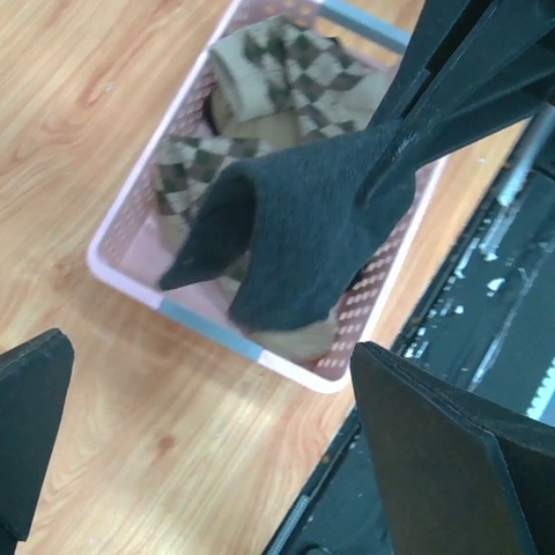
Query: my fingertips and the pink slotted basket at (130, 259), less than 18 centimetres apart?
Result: No.
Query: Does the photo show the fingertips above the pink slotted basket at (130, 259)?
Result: No.
